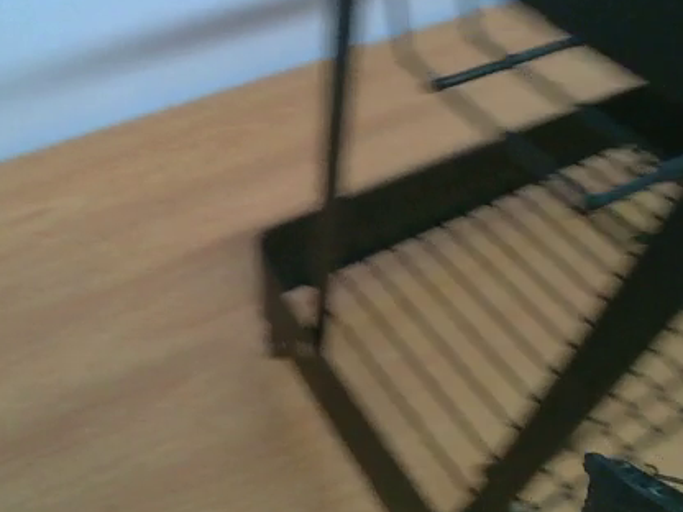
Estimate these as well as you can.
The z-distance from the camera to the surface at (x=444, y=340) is 351 millimeters.
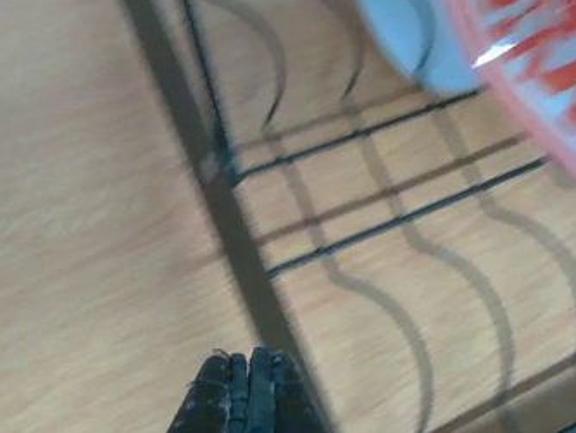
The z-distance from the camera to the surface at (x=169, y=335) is 249 millimeters.
